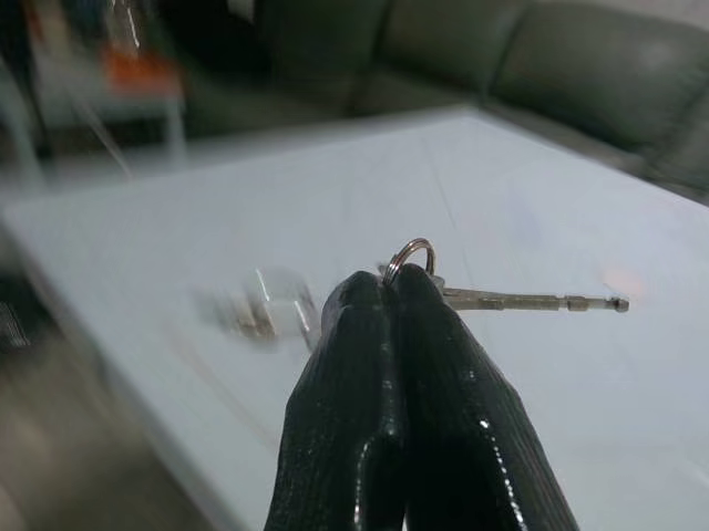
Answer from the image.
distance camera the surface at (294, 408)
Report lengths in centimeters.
6.5 centimeters
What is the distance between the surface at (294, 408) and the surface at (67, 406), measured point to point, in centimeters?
102.0 centimeters
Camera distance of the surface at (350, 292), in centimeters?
8.7 centimeters
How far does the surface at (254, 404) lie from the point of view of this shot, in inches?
9.3 inches
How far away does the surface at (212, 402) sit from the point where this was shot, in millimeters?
232 millimeters
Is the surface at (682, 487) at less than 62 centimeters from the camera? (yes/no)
Yes
